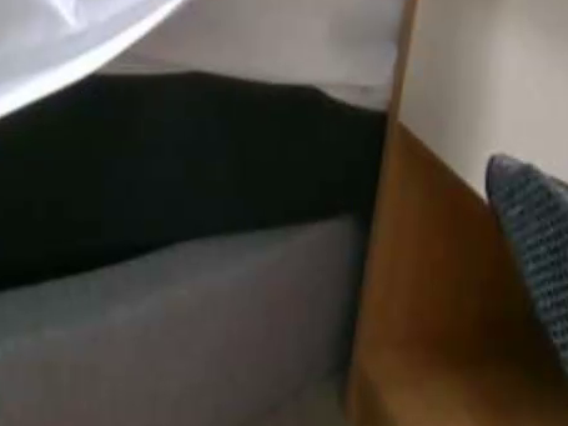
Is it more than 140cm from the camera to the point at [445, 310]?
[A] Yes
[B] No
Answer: [B]
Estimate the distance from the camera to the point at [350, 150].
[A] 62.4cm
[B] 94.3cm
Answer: [A]
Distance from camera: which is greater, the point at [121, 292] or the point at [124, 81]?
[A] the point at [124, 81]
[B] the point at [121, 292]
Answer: [B]
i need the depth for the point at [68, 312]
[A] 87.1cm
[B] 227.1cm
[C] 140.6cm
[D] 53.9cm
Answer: [D]
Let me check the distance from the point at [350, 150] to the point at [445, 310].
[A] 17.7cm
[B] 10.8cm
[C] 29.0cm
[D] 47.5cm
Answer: [A]
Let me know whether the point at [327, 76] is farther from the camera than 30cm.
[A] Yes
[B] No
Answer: [A]
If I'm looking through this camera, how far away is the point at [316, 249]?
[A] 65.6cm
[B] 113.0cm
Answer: [A]
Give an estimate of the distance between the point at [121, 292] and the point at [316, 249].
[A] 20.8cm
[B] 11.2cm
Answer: [A]
